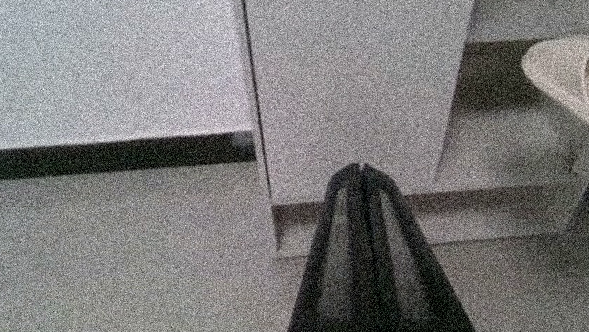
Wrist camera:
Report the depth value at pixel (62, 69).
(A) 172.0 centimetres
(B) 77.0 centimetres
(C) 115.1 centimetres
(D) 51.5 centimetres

B

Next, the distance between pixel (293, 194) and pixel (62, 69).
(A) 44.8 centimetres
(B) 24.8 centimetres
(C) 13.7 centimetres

A

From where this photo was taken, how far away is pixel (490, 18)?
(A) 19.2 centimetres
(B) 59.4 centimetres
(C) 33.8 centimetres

B

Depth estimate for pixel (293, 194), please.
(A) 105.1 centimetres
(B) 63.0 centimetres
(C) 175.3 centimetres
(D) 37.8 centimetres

B

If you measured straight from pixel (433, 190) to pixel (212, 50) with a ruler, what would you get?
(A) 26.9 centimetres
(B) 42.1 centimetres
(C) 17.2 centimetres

B

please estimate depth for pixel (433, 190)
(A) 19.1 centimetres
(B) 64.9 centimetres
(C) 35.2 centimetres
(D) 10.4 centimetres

B

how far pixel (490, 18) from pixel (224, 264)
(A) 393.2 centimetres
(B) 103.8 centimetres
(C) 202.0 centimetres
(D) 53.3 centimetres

D

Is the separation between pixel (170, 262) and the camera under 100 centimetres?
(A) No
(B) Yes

B

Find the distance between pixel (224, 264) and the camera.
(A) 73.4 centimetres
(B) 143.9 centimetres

A

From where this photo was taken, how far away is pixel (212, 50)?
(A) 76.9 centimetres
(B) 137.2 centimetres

A

